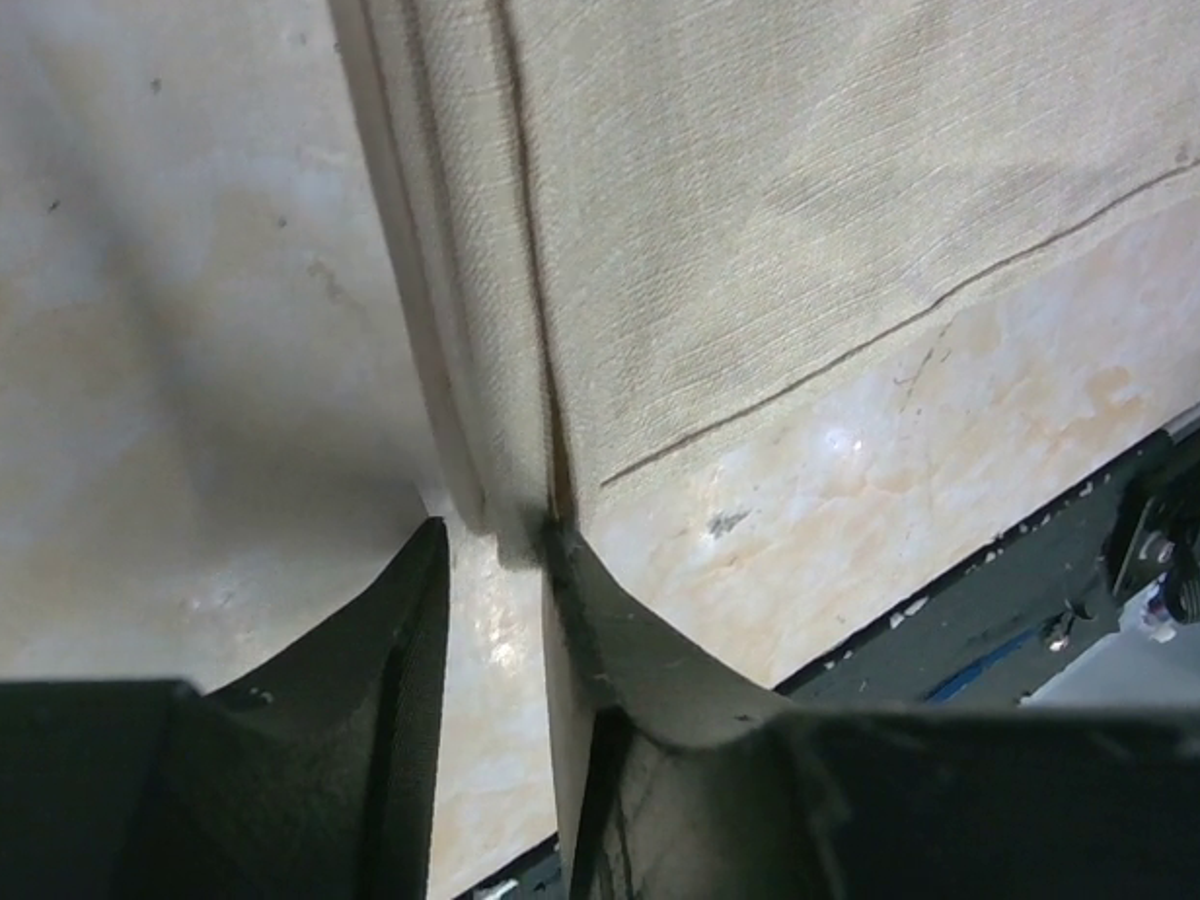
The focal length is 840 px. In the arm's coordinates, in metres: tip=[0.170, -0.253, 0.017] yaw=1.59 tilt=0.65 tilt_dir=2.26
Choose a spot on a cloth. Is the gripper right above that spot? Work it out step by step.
Cloth: pixel (725, 164)
Where the gripper would land: (471, 518)
Offset right in the picture ≈ 0.047 m
Offset up in the picture ≈ 0.060 m
Picture right, in the arm's axes = (cos(yaw), sin(yaw)) = (cos(1.59), sin(1.59)) = (-0.019, 1.000)
Picture up, in the arm's axes = (-sin(yaw), cos(yaw)) = (-1.000, -0.019)
Move = offset right × picture right + offset up × picture up = 0.047 × (-0.019, 1.000) + 0.060 × (-1.000, -0.019) = (-0.061, 0.046) m
Target = tip + move = (0.170, -0.253) + (-0.061, 0.046) = (0.109, -0.207) m
Length of the move = √((-0.061)² + 0.046²) = 0.076 m
Lined up (within 0.02 m)? 0.076 ≥ 0.02, so no
